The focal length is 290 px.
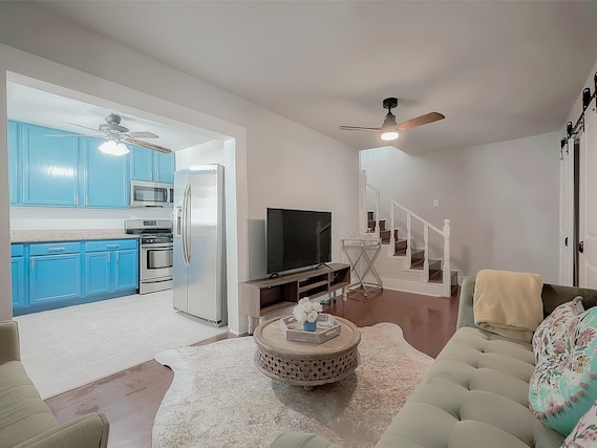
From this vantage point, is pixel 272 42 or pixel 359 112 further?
pixel 359 112

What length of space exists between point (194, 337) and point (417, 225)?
4.58 m

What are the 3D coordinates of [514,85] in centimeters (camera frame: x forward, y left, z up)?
(281, -204, 131)

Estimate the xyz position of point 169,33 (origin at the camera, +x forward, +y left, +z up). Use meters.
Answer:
(1.96, 0.88, 1.30)

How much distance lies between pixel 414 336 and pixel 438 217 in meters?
3.25

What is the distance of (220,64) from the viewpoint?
7.73 ft

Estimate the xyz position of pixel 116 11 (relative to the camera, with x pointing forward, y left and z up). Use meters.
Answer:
(1.75, 1.11, 1.31)

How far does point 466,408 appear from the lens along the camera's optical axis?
3.69 feet

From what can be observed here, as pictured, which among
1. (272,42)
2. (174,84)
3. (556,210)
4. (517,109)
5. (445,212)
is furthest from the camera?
(445,212)

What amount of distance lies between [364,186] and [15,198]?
16.7 ft

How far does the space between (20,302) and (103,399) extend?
254 cm

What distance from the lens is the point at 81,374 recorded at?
2.20 m

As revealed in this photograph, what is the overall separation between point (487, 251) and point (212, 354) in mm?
4856

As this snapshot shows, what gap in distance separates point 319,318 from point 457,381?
1.03 meters

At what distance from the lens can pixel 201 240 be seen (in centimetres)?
340

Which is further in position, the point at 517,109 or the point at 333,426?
the point at 517,109

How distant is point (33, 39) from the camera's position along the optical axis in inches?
67.9

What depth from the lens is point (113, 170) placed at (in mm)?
4425

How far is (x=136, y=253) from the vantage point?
4.52 m

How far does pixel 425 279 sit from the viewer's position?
4727mm

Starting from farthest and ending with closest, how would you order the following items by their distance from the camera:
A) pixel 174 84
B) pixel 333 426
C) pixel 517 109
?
pixel 517 109
pixel 174 84
pixel 333 426

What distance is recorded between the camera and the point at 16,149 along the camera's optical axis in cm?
355

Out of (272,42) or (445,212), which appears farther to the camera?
(445,212)
